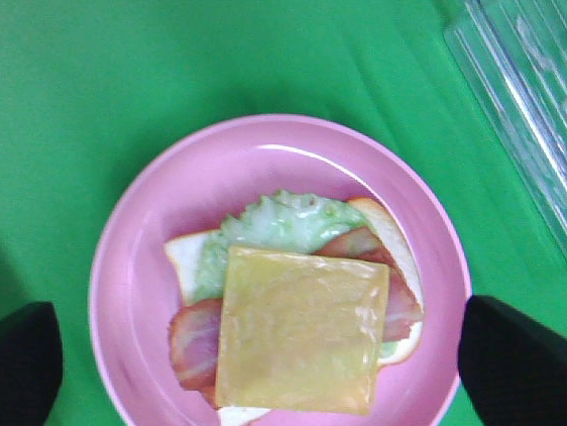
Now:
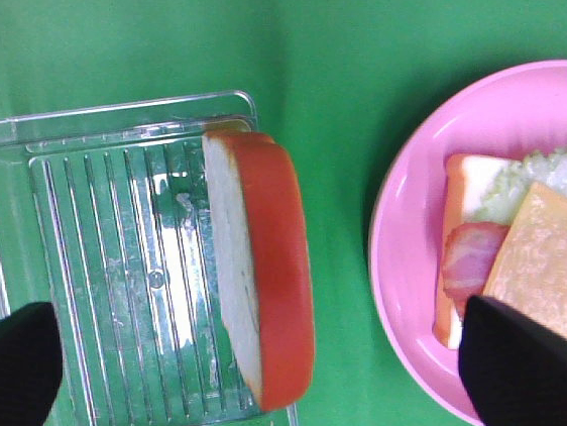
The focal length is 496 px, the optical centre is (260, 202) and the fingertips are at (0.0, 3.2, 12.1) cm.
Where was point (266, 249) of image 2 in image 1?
out of view
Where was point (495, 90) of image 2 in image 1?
[186, 163]
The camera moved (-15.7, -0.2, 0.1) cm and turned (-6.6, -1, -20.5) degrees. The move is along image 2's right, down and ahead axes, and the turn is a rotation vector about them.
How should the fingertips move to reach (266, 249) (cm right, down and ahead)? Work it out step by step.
In image 1: out of view, so can't triangulate
Depth by eye ≈ 15.4 cm
Right of the camera = (x - centre x) * depth / focal length = (266 - 260) * 15.4 / 496 = 0.2 cm
Down from the camera = (y - centre y) * depth / focal length = (249 - 202) * 15.4 / 496 = 1.5 cm
Offset = (right, down, depth) - fingertips = (0.2, 1.5, 15.4) - (0.0, 3.2, 12.1) = (0.2, -1.7, 3.3) cm
If I closed now, would that point be between the fingertips? no
